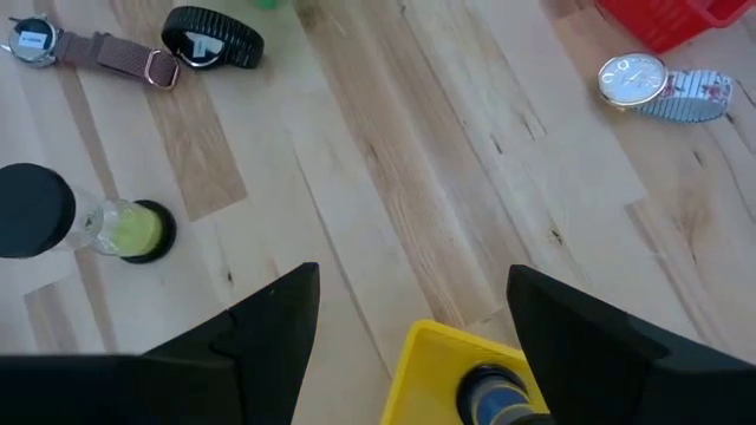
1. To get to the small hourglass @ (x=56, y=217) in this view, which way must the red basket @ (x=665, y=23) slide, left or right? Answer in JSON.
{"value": "left"}
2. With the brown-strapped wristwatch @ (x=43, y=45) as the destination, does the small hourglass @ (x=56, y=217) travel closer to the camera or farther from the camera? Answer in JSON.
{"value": "farther"}
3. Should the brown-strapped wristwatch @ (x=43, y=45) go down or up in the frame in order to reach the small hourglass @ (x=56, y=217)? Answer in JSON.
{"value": "down"}
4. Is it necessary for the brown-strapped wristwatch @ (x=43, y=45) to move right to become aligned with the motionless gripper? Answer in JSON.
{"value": true}
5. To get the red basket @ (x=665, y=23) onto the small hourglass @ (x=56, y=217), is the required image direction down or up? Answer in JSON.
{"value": "down"}
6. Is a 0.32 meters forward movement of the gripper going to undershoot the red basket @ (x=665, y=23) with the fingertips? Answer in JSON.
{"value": false}
